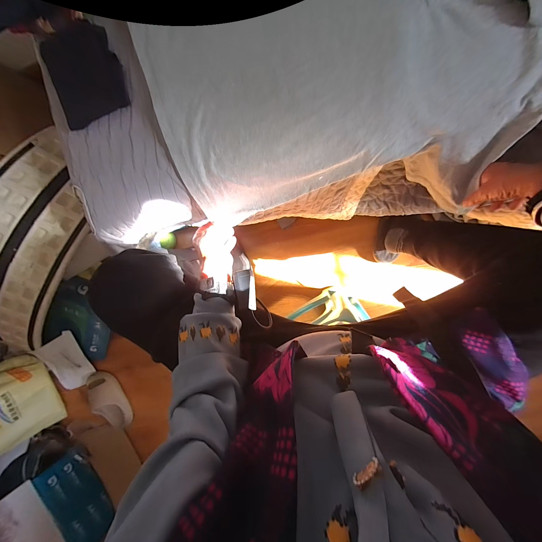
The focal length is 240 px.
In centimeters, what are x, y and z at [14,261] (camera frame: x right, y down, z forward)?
(-73.6, -2.7, 69.7)

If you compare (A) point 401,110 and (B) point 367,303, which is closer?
(A) point 401,110

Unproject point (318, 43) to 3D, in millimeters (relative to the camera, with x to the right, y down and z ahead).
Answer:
(76, -364, 388)

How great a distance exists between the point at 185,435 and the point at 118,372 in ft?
2.903

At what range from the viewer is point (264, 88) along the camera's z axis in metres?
0.403

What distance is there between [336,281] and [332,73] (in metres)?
0.542

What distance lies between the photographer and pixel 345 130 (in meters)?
0.397

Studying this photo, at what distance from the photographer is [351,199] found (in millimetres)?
593

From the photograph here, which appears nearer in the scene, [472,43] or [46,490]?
[472,43]

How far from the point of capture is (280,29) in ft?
1.305

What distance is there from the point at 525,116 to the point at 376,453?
55.2cm

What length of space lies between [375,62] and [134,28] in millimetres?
415

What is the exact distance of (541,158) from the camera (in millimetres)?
424

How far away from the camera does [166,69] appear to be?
1.387 ft

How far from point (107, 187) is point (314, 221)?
57.0 centimetres

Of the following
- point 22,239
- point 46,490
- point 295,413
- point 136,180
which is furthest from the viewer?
point 46,490

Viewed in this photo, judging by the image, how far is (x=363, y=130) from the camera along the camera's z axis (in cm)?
39.7

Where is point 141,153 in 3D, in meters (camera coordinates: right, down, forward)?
(-0.239, -0.218, 0.449)

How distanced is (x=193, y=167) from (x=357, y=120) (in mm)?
286

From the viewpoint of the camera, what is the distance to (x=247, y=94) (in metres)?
0.408

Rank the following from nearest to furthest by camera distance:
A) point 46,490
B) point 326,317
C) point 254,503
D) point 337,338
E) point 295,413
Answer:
point 254,503 → point 295,413 → point 337,338 → point 326,317 → point 46,490

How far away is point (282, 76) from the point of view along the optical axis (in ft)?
1.303

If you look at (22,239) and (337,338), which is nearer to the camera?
(337,338)
